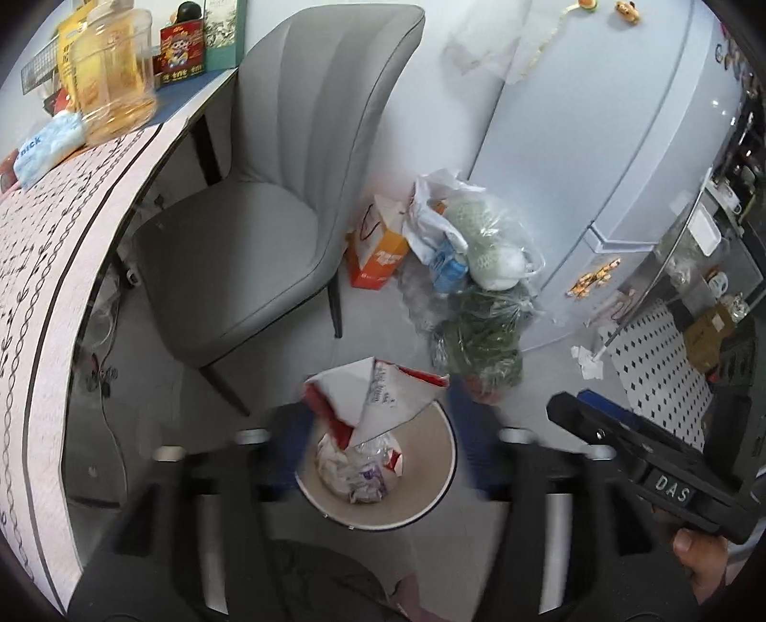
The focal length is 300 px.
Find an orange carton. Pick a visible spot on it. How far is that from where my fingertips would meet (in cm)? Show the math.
Where the fingertips would meet: at (382, 383), depth ≈ 13.1 cm
Orange carton: at (378, 245), depth ≈ 87.6 cm
Ahead = object depth − fingertip depth = 87.6 − 13.1 = 74.5 cm
Right of the fingertips ≈ -1.1 cm
Down from the fingertips ≈ -22.0 cm
Distance = √(ahead² + right² + down²) = √(74.5² + (-1.1)² + (-22.0)²) = 77.7 cm
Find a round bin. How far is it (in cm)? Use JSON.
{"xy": [426, 439], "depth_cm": 46.8}
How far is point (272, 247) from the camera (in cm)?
52.4
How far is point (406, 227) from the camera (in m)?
0.874
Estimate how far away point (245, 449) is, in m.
0.070
